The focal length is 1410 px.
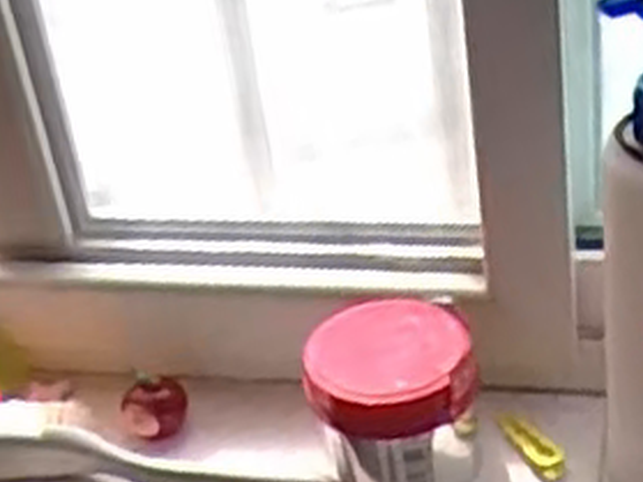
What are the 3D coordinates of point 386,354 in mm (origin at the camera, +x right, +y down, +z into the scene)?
(30, 53, 653)

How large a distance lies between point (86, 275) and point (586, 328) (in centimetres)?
26.2

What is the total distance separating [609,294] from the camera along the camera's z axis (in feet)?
2.065

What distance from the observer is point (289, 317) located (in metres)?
0.737

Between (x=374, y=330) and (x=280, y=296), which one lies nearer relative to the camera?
(x=374, y=330)

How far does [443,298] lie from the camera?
699 millimetres

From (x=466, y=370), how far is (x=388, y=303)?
6.4 centimetres

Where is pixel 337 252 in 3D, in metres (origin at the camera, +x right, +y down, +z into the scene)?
(0.008, 0.006, 0.720)

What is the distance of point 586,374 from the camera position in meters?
0.722

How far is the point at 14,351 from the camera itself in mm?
780

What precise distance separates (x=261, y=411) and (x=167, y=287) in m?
0.082

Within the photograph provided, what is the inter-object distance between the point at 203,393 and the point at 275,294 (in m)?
0.074

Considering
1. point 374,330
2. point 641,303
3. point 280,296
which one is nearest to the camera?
point 641,303

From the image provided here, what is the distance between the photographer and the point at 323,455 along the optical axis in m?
0.686

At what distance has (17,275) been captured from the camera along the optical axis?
759mm

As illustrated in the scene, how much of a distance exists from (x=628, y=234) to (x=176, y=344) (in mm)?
274

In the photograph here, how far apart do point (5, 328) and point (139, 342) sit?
2.91 inches

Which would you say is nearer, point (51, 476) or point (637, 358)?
point (637, 358)

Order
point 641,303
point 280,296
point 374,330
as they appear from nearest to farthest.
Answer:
point 641,303, point 374,330, point 280,296

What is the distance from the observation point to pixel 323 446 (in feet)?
2.253

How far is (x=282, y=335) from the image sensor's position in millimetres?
742

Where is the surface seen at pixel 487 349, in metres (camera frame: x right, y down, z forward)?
(0.084, 0.055, 0.704)

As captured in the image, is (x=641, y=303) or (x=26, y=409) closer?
(x=641, y=303)
